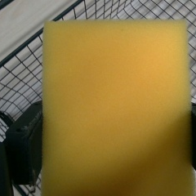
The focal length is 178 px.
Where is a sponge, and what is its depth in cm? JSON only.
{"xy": [116, 106], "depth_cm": 7.7}
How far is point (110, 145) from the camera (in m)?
0.076
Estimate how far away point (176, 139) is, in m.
0.078
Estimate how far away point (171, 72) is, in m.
0.079
